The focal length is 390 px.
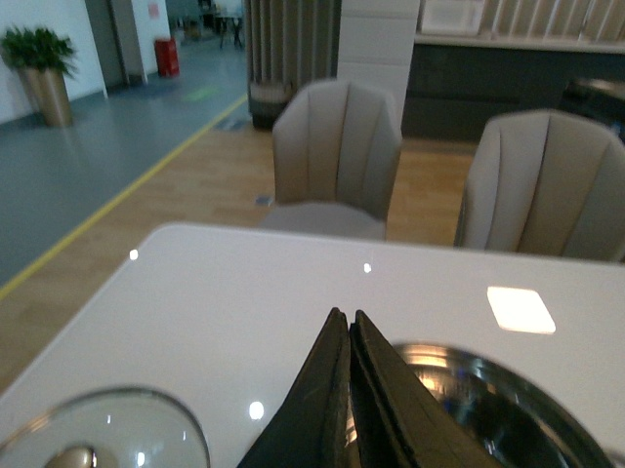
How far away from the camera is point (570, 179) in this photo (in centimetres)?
104.3

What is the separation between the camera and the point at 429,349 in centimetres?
36.1

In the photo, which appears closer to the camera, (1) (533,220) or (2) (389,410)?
(2) (389,410)

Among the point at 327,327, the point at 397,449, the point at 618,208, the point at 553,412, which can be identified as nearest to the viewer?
the point at 397,449

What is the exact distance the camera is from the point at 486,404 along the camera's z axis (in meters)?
0.358

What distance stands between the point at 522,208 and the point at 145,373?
1.037m

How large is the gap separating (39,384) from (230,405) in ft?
0.820

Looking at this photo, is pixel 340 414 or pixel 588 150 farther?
pixel 588 150

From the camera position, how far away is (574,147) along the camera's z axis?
1.023m

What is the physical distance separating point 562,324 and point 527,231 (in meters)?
0.617

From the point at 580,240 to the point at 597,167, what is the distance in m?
0.204

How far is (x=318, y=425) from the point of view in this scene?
6.2cm

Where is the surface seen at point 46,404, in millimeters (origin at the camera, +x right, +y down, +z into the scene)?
(-321, 199, 467)

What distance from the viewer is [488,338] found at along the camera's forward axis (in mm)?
574

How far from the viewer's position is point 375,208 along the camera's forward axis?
142.3cm

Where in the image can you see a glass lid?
(102, 429)

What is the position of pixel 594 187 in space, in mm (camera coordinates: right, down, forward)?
(750, -139, 1026)

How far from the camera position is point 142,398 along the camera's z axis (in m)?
0.474
